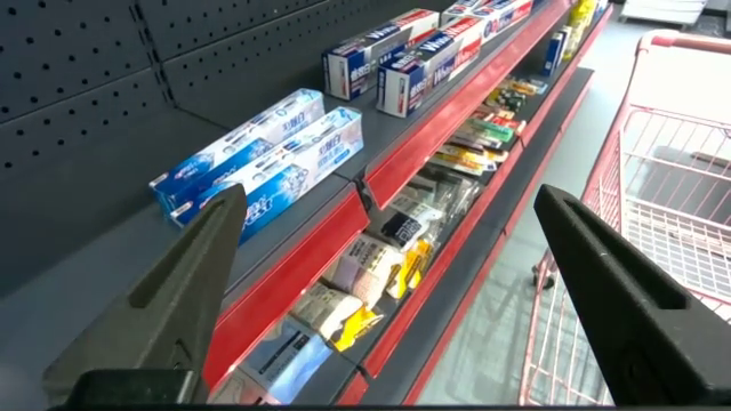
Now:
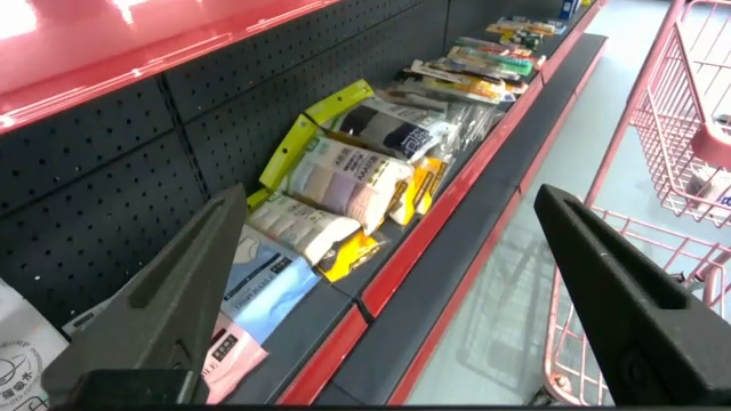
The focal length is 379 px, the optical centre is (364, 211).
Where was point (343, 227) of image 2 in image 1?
[349, 306]
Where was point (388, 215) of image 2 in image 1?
[386, 291]
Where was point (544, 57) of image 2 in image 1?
[524, 123]
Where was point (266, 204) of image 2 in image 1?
hidden
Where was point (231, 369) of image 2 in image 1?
out of view
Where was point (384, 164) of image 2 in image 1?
[382, 252]
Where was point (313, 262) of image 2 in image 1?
[326, 338]
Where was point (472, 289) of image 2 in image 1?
[460, 325]
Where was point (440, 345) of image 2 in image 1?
[431, 378]
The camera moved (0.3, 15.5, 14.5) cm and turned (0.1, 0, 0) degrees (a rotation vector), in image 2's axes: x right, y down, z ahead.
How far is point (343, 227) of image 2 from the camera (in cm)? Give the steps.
Match in image 1: (349, 306)
Lens distortion: small
Corrected for the turn = (349, 306) rotated by (-0.1, 0, 0) degrees = (349, 307)
Disparity in y = 307 − 227 = 80 px
Pixels from centre = 307 − 211 = 96 px
Depth = (focal length × move down − pixels from centre × move ahead) ÷ disparity = (379 × 15.5 − 96 × 14.5) ÷ 80 = (5874.5 − 1392) ÷ 80 = 4482.5 ÷ 80 = 56.0 cm
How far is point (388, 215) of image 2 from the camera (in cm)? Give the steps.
Match in image 1: (386, 291)
Lens distortion: small
Corrected for the turn = (386, 291) rotated by (-0.1, 0, 0) degrees = (386, 292)
Disparity in y = 292 − 215 = 77 px
Pixels from centre = 292 − 211 = 81 px
Depth = (focal length × move down − pixels from centre × move ahead) ÷ disparity = (379 × 15.5 − 81 × 14.5) ÷ 77 = (5874.5 − 1174.5) ÷ 77 = 4700 ÷ 77 = 61.0 cm
